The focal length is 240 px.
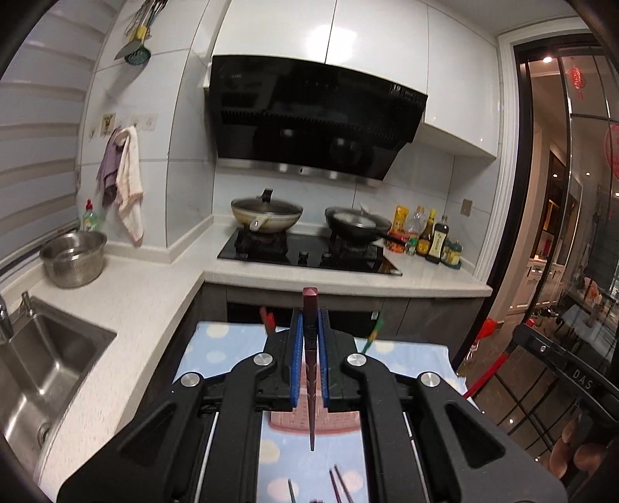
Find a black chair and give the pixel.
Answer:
(578, 314)

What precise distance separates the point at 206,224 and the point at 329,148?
728mm

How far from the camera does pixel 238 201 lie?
100.5cm

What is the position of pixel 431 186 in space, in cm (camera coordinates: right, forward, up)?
(78.5, 135.4, 41.9)

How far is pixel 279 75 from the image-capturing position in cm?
72.5

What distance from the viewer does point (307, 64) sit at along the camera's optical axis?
2.286 feet

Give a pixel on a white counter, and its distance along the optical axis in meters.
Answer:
(128, 294), 0.518 meters

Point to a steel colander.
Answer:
(74, 254)

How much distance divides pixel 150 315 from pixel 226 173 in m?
0.94

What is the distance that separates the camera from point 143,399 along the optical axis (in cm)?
31.9

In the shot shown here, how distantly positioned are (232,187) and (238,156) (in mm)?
195

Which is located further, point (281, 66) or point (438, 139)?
point (438, 139)

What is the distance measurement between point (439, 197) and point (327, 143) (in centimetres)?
85.0

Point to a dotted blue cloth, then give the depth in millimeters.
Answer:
[217,344], 518 millimeters

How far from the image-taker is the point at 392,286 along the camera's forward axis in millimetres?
860

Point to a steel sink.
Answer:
(43, 360)

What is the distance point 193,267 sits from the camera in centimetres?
74.5

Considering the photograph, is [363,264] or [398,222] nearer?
[363,264]

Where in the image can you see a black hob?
(310, 252)

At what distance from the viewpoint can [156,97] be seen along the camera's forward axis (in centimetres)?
53.9

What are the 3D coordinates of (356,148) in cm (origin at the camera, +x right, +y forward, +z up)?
(23.1, 108.7, 50.7)

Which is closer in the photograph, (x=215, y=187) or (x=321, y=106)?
(x=321, y=106)

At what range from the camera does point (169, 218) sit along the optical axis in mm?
715
